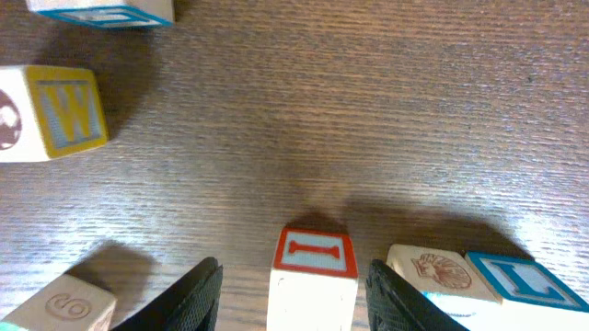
**Side of the blue block at [522, 280] with respect to the end effector: left or right?**
Should be right.

**In which direction and by how much should the end effector translate sideways to align with the yellow-faced cube at [51, 115], in m?**
0.079 m left to line up with the yellow-faced cube at [51, 115].

**In the gripper's frame, what is the left/right and up/down move toward the blue-faced cube at [105, 14], in m?**
0.055 m left and 0.075 m up.

**How much approach distance remains between the fingertips and the blue block at [522, 280], in m?**
Approximately 0.008 m.

**Measure how far the yellow-faced cube at [51, 115] sits above or below the gripper's centerline in the wrist view. In m, please.**
Go 0.045 m up.

